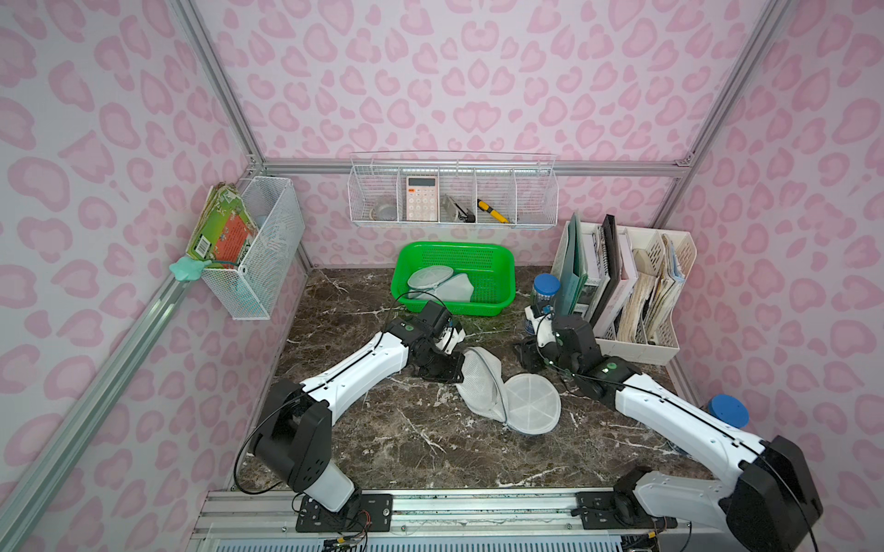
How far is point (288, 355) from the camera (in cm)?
101.0
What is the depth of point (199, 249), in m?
0.677
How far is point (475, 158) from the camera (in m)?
0.975
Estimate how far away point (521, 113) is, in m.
0.888
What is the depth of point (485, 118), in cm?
89.6
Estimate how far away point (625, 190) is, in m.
1.049
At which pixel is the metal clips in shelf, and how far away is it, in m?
(456, 212), 0.909 m
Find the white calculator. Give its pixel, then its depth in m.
(422, 205), 0.964 m
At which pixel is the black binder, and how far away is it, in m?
(610, 234), 0.865 m
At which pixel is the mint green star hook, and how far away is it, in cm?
(186, 269), 63.9 cm
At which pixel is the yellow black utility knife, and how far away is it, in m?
(482, 205), 1.008 m
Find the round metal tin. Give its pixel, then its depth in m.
(386, 211), 0.946 m
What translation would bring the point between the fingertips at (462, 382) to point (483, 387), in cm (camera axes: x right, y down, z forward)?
5.2, 2.1, 3.2
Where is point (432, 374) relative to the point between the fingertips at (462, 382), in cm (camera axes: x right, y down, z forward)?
-6.6, -3.8, -8.6
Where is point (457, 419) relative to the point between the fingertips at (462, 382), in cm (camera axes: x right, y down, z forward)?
-1.1, 11.2, 5.8
